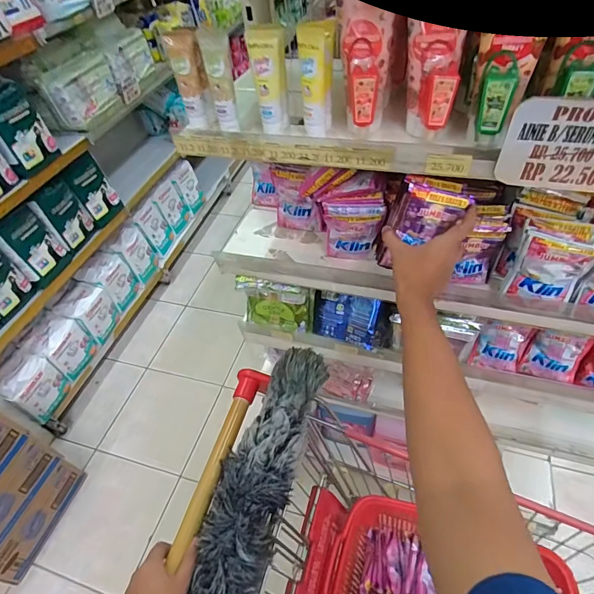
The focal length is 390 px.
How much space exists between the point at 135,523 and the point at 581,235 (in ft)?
5.481

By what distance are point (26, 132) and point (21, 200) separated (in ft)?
0.795

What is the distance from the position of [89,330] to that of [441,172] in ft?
5.698

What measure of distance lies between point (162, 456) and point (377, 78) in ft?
5.249

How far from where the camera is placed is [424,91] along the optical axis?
18.12 inches

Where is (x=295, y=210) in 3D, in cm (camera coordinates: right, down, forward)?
(-0.3, -17.0, 76.3)

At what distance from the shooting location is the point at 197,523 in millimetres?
539

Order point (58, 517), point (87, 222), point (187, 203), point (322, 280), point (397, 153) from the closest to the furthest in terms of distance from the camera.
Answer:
point (397, 153) < point (322, 280) < point (58, 517) < point (87, 222) < point (187, 203)

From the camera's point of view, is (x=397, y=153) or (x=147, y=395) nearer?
(x=397, y=153)

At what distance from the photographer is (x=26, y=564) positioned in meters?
1.394

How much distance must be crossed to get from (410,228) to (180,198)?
7.043ft

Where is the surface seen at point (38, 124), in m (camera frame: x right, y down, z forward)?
(-0.961, -0.642, 1.442)

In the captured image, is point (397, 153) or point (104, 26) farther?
point (104, 26)

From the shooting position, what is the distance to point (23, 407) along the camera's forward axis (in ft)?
5.017

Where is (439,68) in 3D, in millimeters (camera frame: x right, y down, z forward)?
(161, -260, 441)

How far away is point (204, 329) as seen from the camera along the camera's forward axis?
2.047 metres

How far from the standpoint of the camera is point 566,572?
0.667m

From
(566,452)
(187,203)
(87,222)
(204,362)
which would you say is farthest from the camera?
(187,203)

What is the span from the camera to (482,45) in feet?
1.364

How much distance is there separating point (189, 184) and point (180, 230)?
1.022 feet

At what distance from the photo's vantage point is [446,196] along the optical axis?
0.514 meters

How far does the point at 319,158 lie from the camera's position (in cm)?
52.5
